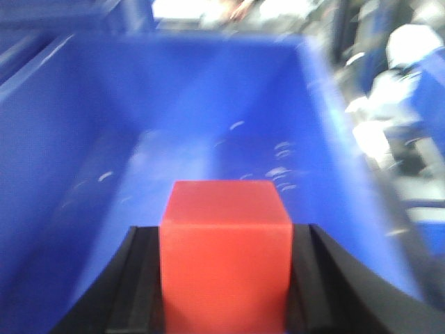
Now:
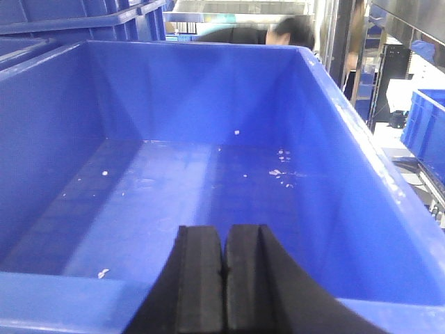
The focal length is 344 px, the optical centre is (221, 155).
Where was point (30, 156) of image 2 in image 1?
[29, 180]
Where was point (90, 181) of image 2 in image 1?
[91, 186]
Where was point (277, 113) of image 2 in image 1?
[277, 106]
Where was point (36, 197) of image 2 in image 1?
[39, 216]
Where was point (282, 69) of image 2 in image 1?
[283, 62]
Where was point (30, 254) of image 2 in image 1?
[41, 276]
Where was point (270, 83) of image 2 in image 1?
[269, 76]
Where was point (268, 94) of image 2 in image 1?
[268, 88]
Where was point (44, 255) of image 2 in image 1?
[54, 277]
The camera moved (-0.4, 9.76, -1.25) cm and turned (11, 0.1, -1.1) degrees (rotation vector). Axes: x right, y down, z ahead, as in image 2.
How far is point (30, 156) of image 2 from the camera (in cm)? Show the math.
Same point in image 1: (29, 180)
Lens distortion: small
Corrected for the turn = (29, 180) rotated by (-11, -0.1, 1.1) degrees = (21, 244)
Disparity in y = 244 − 156 = 88 px
Pixels from centre = 244 − 155 = 89 px
Depth = (focal length × move down − pixels from centre × move ahead) / disparity = (344 × 9.76 − 89 × (-1.25)) / 88 = (3357.44 − (-111.25)) / 88 = 3468.69 / 88 = 39.4 cm
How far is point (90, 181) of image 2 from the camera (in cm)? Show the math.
Same point in image 1: (91, 186)
Lens distortion: small
Corrected for the turn = (91, 186) rotated by (-11, -0.1, 1.1) degrees = (84, 252)
Disparity in y = 252 − 181 = 71 px
Pixels from centre = 252 − 155 = 97 px
Depth = (focal length × move down − pixels from centre × move ahead) / disparity = (344 × 9.76 − 97 × (-1.25)) / 71 = (3357.44 − (-121.25)) / 71 = 3478.69 / 71 = 49.0 cm
